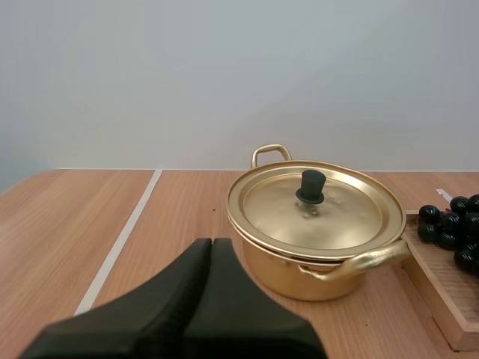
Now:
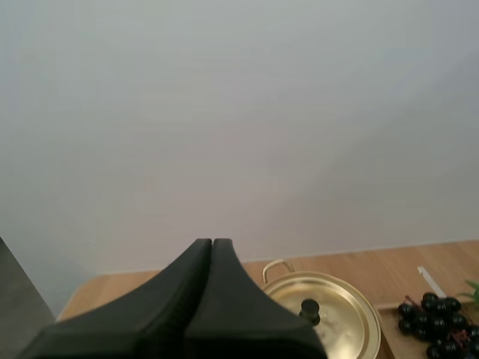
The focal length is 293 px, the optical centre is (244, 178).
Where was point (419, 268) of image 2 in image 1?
[438, 190]
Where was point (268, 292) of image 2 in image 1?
[257, 174]
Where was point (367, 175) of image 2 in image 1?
[392, 64]
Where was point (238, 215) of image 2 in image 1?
[228, 102]
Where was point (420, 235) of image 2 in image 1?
[441, 159]
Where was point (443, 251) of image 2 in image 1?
[465, 179]
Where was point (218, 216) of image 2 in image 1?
[203, 101]
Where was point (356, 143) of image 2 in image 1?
[387, 14]
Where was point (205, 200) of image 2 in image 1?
[189, 74]
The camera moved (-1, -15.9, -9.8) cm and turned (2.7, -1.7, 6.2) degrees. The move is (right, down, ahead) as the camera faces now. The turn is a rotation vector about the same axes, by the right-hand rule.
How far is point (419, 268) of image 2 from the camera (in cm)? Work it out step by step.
Match in image 1: (438, 190)
Lens distortion: small
Without the rotation = (438, 190) rotated by (-2.7, 1.7, -6.2) degrees = (452, 182)
Disparity in y = 182 - 268 = -86 px
Pixels from centre = 182 - 178 = 4 px
Depth = (focal length * move down - pixels from centre * move ahead) / disparity = (293 * (-15.9) - 4 * (-9.8)) / (-86) = (-4658.7 - (-39.2)) / (-86) = -4619.5 / (-86) = 53.7 cm
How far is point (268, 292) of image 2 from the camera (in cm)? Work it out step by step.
Match in image 1: (257, 174)
Lens distortion: small
Without the rotation = (257, 174) rotated by (-2.7, 1.7, -6.2) degrees = (266, 186)
Disparity in y = 186 - 292 = -106 px
Pixels from centre = 186 - 178 = 8 px
Depth = (focal length * move down - pixels from centre * move ahead) / disparity = (293 * (-15.9) - 8 * (-9.8)) / (-106) = (-4658.7 - (-78.4)) / (-106) = -4580.3 / (-106) = 43.2 cm
